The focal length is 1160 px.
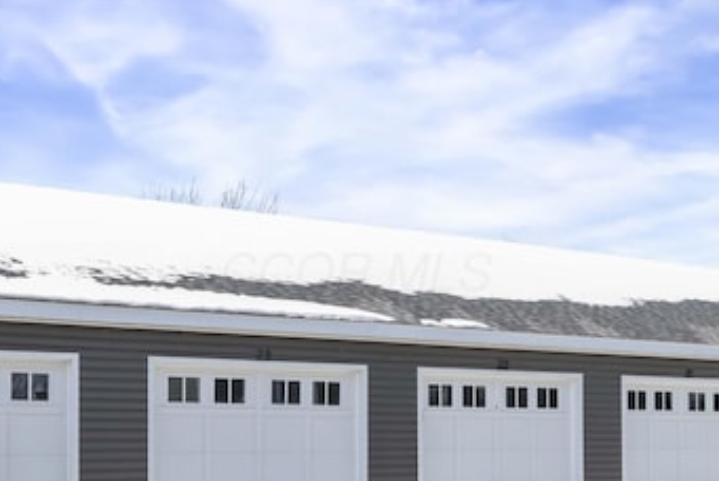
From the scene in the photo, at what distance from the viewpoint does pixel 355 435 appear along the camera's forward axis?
15716mm

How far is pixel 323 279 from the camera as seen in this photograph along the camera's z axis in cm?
1707

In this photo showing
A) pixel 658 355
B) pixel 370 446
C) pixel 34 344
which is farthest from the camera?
pixel 658 355

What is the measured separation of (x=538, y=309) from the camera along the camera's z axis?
18.5 m

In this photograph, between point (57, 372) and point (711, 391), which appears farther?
point (711, 391)

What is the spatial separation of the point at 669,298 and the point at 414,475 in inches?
310

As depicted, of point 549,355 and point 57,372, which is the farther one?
point 549,355

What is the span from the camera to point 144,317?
542 inches

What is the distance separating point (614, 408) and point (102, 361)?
852 centimetres

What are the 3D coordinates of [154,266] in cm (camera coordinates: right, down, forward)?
(-274, 36, 1546)

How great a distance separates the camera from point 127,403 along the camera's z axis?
45.6 feet

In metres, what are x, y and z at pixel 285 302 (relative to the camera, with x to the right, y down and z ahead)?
(-0.99, 0.84, 15.46)

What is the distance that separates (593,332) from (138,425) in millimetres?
7616

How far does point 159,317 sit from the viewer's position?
13841 millimetres

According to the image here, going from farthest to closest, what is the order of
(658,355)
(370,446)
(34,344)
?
(658,355) → (370,446) → (34,344)

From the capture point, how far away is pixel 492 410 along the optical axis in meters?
17.1

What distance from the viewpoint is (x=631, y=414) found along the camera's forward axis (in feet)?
61.1

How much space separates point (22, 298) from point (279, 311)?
3.39 m

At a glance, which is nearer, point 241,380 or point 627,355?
point 241,380

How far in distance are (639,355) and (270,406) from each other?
259 inches

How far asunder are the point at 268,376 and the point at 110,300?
8.40 ft

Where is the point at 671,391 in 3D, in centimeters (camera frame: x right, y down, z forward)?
(519, 251, 1917)

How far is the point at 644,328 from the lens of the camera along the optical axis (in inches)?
755
